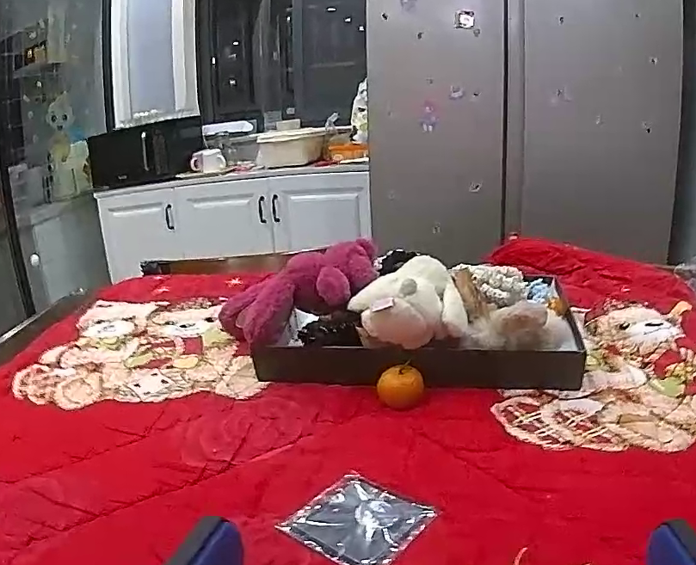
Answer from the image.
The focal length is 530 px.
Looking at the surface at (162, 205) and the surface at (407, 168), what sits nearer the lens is the surface at (407, 168).
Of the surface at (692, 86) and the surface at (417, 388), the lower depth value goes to the surface at (417, 388).
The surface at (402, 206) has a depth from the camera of 1.53 m.
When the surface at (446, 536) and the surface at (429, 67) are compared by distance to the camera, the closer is the surface at (446, 536).
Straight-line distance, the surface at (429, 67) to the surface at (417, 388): 1.17 m.
